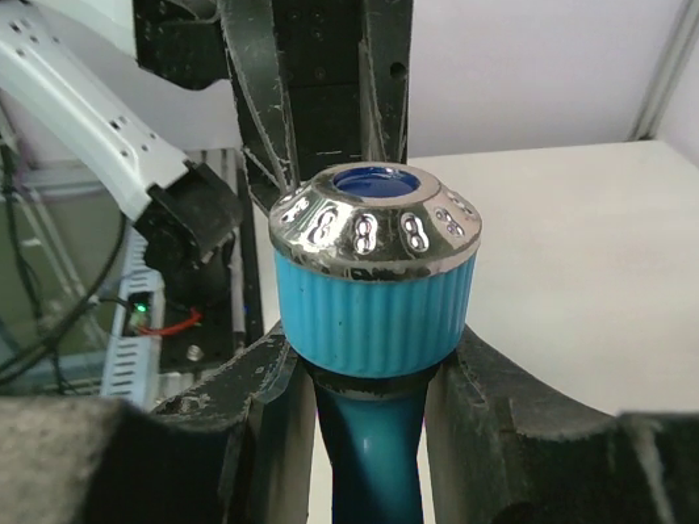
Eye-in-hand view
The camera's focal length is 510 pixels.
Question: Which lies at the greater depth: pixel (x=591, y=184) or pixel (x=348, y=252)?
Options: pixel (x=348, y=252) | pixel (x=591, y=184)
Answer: pixel (x=591, y=184)

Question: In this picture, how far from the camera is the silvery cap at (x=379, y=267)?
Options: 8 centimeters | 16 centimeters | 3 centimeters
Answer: 8 centimeters

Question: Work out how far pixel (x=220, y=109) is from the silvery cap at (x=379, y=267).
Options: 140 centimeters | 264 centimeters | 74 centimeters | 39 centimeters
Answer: 74 centimeters

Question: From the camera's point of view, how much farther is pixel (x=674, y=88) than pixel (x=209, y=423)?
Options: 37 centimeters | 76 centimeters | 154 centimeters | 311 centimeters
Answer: 76 centimeters

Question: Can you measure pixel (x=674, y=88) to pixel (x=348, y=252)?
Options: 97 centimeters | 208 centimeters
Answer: 97 centimeters

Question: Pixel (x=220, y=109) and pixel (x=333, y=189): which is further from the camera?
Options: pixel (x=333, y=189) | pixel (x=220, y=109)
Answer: pixel (x=220, y=109)

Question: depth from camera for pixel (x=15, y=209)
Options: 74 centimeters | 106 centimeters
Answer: 74 centimeters

